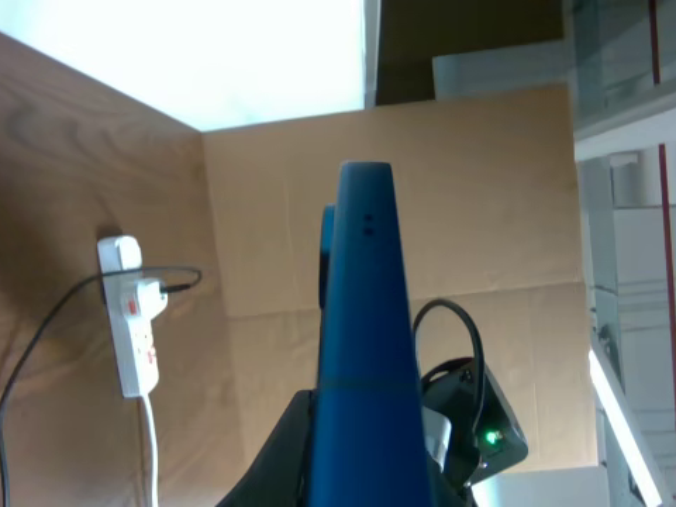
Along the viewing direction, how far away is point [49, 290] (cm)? 48.1 cm
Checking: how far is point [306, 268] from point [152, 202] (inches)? 14.0 in
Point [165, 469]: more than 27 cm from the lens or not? yes
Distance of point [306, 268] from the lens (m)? 0.983 m
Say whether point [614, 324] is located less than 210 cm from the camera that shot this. no
